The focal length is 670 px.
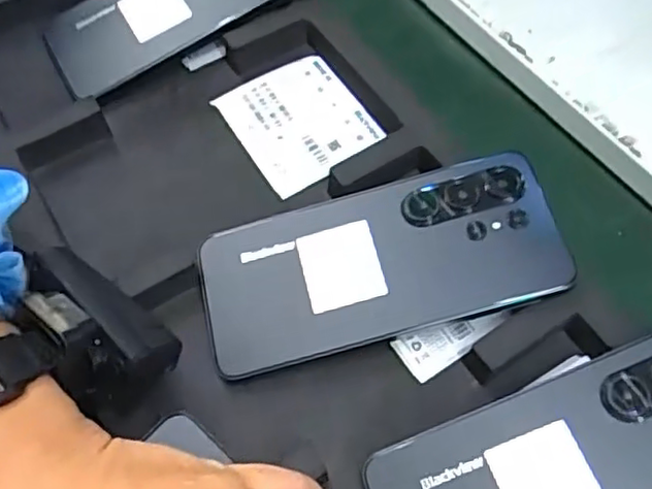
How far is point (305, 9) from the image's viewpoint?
1.354ft

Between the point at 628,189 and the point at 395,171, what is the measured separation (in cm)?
13.1

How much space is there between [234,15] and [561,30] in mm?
203

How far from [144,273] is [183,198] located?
0.058 meters

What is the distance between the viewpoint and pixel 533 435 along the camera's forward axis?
0.904 ft

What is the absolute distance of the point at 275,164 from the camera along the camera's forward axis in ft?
1.235

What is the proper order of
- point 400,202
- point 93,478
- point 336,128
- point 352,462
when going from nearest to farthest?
point 93,478 → point 352,462 → point 400,202 → point 336,128

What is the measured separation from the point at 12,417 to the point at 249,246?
0.138m

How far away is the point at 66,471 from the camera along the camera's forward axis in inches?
8.85

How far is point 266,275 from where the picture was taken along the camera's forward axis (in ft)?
1.079

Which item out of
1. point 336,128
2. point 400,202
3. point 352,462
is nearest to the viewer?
point 352,462

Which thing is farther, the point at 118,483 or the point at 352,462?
the point at 352,462

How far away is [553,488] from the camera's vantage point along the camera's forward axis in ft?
0.874

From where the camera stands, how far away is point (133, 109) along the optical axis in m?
0.397

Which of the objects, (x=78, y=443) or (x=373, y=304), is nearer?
(x=78, y=443)

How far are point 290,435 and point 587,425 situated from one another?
0.126 meters

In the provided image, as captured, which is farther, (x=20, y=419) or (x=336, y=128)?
(x=336, y=128)

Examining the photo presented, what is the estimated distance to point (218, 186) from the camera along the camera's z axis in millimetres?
371

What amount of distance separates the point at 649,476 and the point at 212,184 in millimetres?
252

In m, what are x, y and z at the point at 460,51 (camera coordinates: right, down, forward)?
(0.083, -0.119, 0.414)

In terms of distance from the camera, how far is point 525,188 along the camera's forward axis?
1.054 ft

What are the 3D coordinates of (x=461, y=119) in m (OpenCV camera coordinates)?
(0.078, -0.072, 0.385)

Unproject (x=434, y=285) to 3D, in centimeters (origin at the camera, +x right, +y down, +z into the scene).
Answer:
(5.0, 1.9, 31.0)
